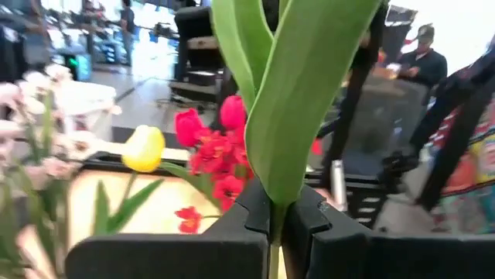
- the red tulip located at (189, 125) how wide
Measure in meters.
- 0.035 m
- depth check: the red tulip located at (189, 125) vs the bloom located at (188, 213), which is farther
- The red tulip
- Tell me the distance from the camera to the yellow tulip located at (145, 144). Measure in meters.
- 0.249 m
